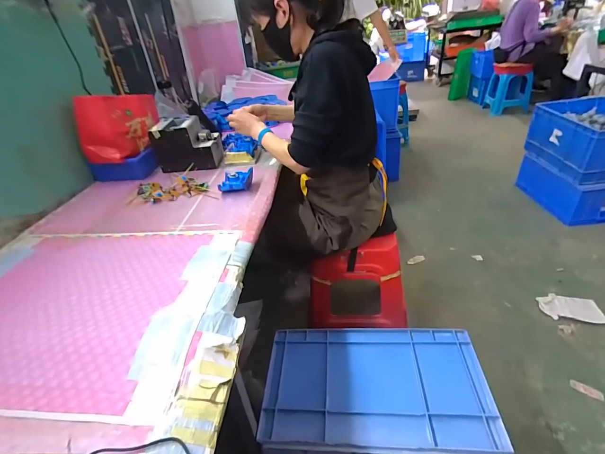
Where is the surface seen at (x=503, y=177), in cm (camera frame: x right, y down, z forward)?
(133.9, -33.0, 214.9)

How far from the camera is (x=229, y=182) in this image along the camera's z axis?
86.3cm

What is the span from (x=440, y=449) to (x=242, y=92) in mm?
1943

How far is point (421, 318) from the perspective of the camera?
139.2 cm

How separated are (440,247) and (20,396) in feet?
5.686

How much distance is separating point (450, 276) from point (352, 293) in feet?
1.960

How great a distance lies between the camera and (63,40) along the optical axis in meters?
0.975

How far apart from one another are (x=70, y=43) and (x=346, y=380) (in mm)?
1274

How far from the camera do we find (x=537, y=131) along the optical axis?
194.8 centimetres

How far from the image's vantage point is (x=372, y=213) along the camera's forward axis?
1006 mm

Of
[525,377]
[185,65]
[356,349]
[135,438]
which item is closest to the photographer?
[135,438]

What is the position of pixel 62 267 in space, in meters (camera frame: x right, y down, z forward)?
(-0.503, 0.085, 0.677)

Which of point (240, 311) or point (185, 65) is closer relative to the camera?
point (240, 311)

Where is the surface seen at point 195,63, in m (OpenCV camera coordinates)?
(-0.615, -0.943, 1.860)

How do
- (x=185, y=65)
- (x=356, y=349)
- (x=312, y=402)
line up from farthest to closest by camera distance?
(x=185, y=65), (x=356, y=349), (x=312, y=402)

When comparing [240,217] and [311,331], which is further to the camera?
[311,331]

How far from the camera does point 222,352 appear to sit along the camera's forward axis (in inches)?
18.63

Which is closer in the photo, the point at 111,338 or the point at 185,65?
the point at 111,338

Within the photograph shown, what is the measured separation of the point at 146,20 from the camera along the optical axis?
55.85 inches

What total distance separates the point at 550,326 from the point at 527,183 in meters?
1.076

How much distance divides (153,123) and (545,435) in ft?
5.187

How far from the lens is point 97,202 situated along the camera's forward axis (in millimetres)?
899

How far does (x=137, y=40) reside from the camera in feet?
4.470
